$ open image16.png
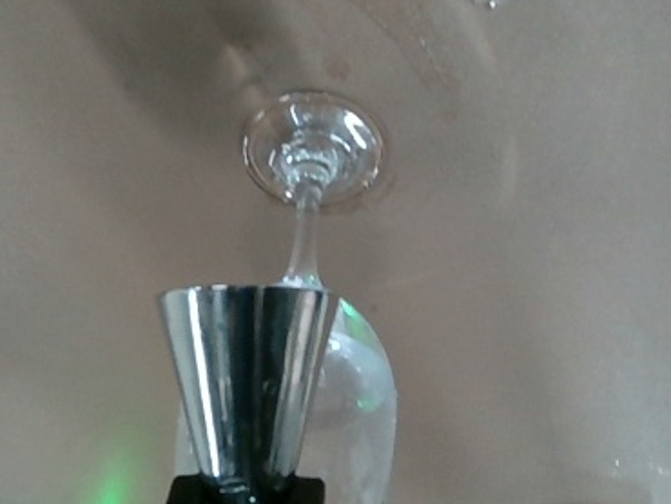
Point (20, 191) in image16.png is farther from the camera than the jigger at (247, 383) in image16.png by 23.6 cm.
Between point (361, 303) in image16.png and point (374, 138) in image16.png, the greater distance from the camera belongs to point (361, 303) in image16.png.
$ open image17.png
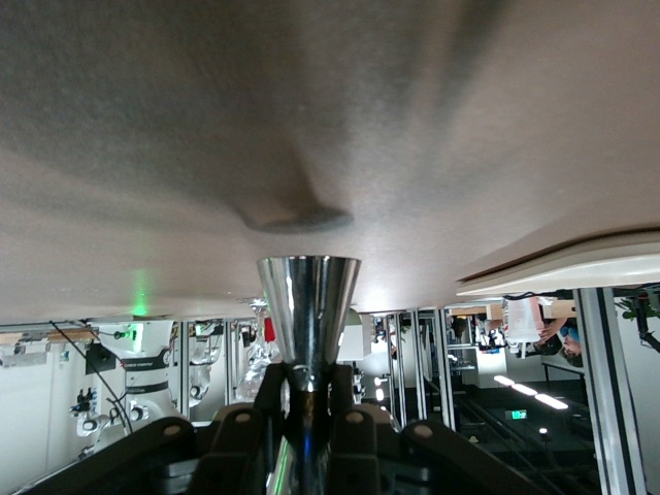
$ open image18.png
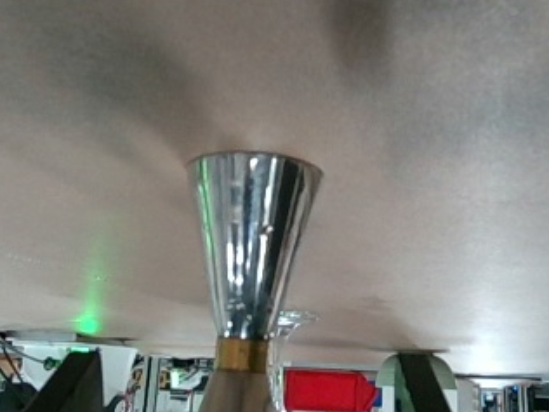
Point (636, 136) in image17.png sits 9.0 cm from the camera.
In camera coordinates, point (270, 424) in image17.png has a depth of 12.6 cm.
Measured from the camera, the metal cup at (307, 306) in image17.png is 14.0 cm away.
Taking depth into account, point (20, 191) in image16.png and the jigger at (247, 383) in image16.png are 28.7 cm apart.
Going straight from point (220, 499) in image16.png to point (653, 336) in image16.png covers 37.7 cm.
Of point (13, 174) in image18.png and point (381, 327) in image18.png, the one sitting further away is point (381, 327) in image18.png.
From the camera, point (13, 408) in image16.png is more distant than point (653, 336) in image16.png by 10.8 cm.
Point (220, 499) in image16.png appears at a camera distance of 14.0 cm.
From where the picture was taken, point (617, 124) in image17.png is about 8.3 cm away.
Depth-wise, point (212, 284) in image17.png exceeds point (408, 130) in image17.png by 25.7 cm.
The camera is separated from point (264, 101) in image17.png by 6.7 cm.
